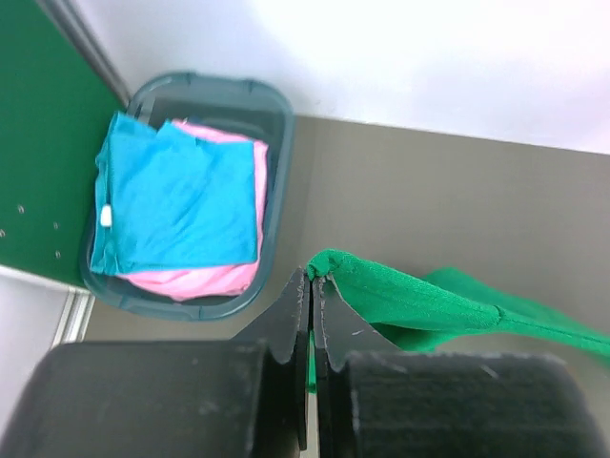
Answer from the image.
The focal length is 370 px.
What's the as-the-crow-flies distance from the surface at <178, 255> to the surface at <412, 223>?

roughly 361 millimetres

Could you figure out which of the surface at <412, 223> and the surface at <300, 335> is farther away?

the surface at <412, 223>

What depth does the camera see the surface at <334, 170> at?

roughly 631 millimetres

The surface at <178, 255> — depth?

roughly 507 millimetres

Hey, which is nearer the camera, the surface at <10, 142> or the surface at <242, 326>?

the surface at <10, 142>

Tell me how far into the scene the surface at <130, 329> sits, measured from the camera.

roughly 538 millimetres

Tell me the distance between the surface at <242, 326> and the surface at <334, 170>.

roughly 293 millimetres

